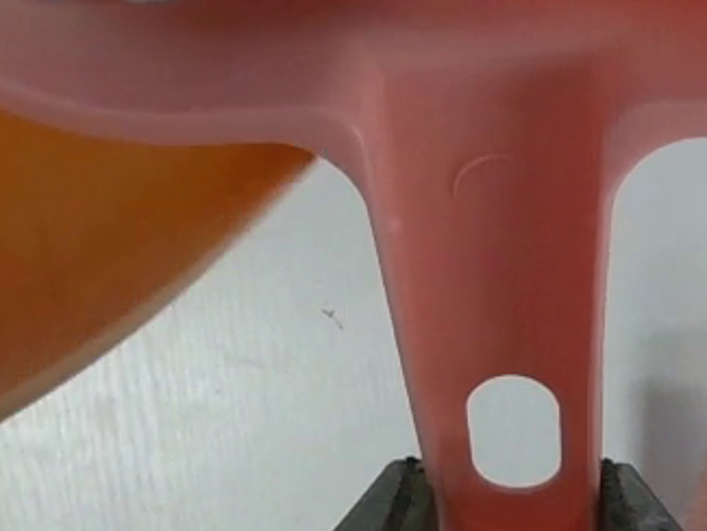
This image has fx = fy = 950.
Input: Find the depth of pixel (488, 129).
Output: Estimated at 3.9 inches.
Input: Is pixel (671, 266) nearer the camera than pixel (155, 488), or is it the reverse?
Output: pixel (155, 488)
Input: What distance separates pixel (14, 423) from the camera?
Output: Somewhere near 13.3 inches.
